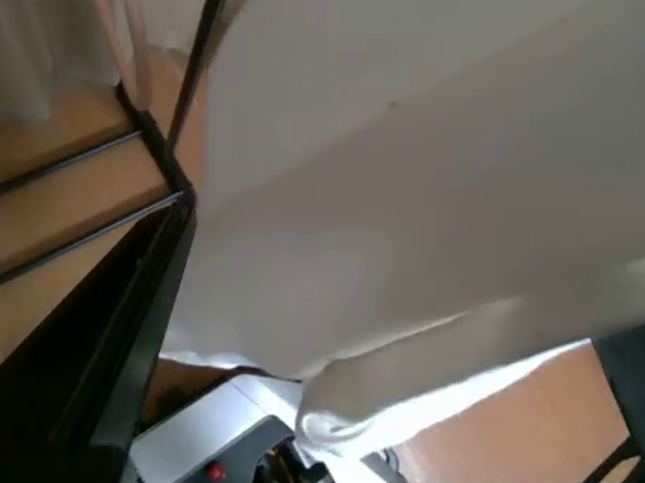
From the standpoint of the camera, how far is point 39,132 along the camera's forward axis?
3.447 feet

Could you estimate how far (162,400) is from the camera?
3.399 ft

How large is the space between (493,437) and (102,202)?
1.169 metres

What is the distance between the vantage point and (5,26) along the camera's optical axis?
706 millimetres

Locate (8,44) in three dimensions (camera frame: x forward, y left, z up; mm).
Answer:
(756, 483, 304)

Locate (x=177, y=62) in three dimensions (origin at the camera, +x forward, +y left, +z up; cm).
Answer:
(119.2, 35.3, 43.8)

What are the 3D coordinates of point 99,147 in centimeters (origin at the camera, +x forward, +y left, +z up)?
(108.6, 49.1, 20.9)

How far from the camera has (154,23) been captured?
107.2cm

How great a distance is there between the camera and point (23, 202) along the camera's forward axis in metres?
1.020

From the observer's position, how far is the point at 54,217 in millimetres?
1038

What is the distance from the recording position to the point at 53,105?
106.4cm

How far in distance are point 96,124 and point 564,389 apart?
4.843 ft

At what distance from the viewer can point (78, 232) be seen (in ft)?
3.448

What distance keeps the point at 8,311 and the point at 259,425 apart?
55.1 centimetres

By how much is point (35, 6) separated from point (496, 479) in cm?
148.6

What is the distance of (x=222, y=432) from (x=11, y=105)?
2.488ft

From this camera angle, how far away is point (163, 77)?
3.848 feet
